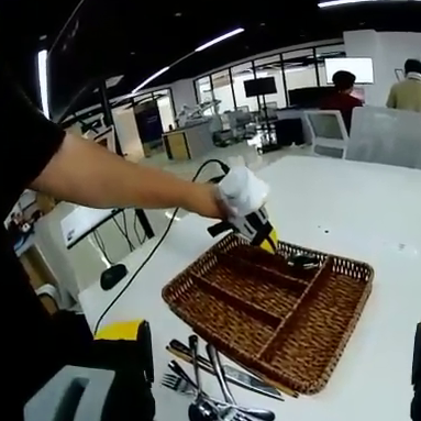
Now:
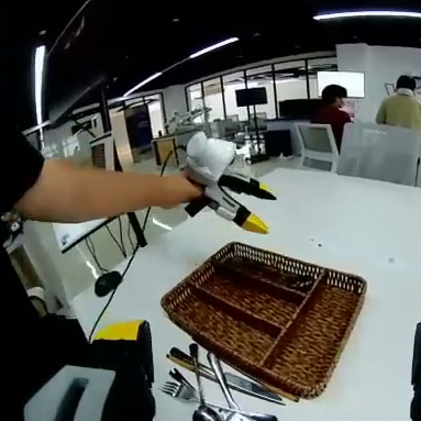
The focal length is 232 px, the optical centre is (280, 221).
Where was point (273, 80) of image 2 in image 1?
[281, 70]
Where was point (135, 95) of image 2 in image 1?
[144, 91]
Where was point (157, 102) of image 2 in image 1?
[166, 97]
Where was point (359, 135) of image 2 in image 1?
[370, 121]
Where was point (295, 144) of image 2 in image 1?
[306, 132]
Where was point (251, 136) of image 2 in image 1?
[262, 126]
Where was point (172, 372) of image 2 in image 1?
[170, 364]
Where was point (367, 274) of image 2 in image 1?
[374, 261]
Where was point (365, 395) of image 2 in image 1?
[368, 392]
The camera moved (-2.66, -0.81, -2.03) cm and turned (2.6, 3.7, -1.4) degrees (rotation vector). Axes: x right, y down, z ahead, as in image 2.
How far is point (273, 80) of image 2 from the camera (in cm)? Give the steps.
Same point in image 1: (281, 70)
Lens distortion: too large to triangulate
Depth: about 542.4 cm
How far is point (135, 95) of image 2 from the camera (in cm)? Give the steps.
Same point in image 1: (144, 91)
Lens distortion: too large to triangulate
Depth: about 508.4 cm
